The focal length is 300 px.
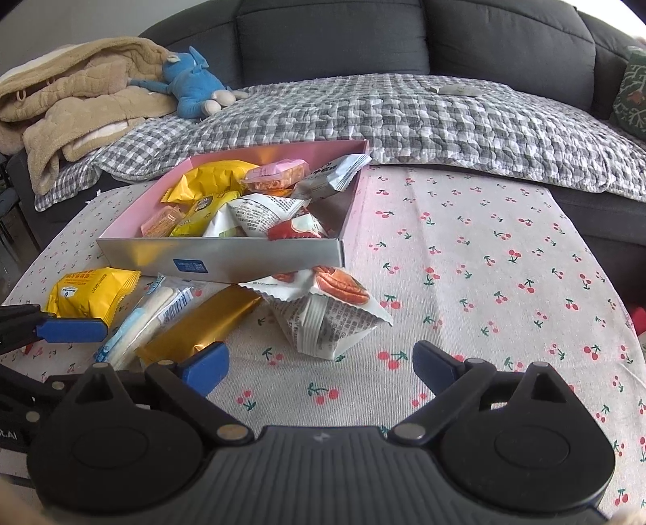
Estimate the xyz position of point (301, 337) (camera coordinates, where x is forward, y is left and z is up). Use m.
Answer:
(0.155, 0.010, -0.033)

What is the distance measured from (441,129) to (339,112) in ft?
0.470

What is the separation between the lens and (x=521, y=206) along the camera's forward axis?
277 millimetres

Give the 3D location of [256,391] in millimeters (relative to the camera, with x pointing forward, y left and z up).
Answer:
(165, 38, -69)

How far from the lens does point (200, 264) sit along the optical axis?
0.740 feet

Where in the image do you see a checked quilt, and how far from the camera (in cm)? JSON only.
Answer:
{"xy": [404, 113], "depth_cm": 35.0}

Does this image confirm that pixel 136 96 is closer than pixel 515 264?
No

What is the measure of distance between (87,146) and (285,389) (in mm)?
791

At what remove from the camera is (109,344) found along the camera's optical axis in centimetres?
16.3

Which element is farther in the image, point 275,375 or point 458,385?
point 275,375

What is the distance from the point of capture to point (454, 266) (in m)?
0.222

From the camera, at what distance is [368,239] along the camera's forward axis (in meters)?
0.258

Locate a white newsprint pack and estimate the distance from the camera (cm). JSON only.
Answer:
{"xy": [327, 315], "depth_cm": 14.3}

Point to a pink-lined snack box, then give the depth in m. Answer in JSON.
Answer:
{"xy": [226, 259], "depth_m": 0.215}

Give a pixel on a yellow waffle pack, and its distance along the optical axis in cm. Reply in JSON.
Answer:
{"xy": [89, 291], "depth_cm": 20.5}

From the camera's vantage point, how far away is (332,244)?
0.612 feet

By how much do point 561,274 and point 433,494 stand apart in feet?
0.827

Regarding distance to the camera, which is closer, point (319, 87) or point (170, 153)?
point (170, 153)

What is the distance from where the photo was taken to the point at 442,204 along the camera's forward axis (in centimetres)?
28.9

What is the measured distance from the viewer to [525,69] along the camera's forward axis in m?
0.545

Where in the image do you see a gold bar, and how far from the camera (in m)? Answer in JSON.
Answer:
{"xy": [202, 323], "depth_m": 0.184}

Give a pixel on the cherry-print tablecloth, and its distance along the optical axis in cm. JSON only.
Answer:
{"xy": [485, 283], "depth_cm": 20.6}

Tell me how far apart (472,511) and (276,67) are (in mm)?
952
